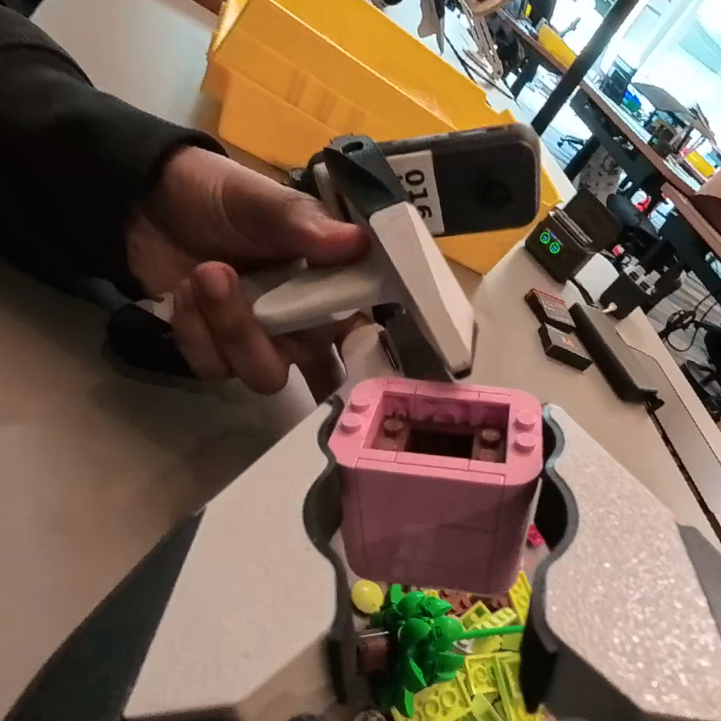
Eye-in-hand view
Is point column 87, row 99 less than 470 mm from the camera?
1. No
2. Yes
2.
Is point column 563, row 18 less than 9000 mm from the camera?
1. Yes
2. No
1.
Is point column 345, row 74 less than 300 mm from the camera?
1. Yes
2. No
2.
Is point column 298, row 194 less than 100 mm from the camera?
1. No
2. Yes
1.
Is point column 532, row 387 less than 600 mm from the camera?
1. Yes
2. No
1.
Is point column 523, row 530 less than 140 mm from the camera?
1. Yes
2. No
1.
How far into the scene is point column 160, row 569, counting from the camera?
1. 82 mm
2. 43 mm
1.
